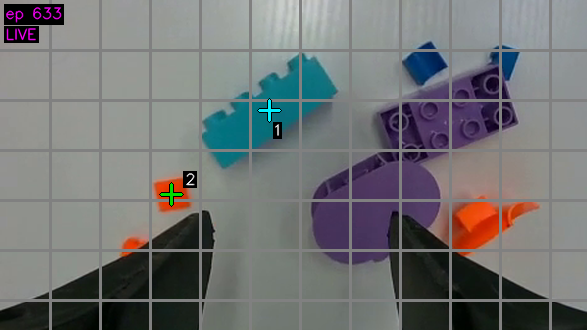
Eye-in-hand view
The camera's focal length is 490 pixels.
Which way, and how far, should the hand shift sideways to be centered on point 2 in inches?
left 2.8 inches
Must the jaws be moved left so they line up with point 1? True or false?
true
